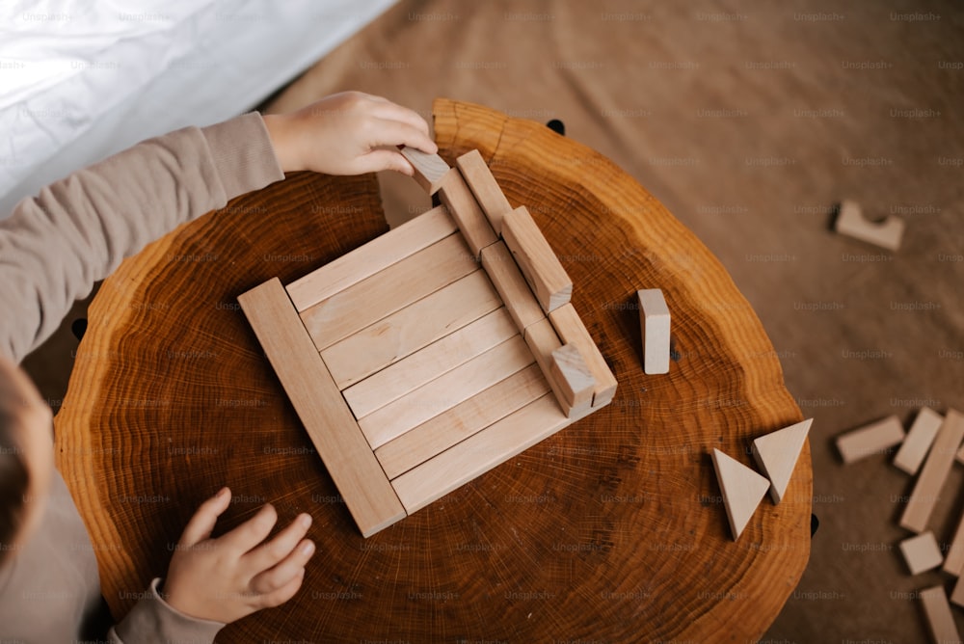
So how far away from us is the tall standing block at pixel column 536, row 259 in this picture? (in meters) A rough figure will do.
0.57
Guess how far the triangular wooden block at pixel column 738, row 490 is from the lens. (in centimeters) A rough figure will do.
59
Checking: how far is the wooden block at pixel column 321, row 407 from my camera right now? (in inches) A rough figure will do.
23
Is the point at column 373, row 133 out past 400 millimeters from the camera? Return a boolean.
true
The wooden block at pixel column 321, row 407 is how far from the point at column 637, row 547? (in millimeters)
220
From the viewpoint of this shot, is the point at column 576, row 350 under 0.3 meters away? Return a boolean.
false
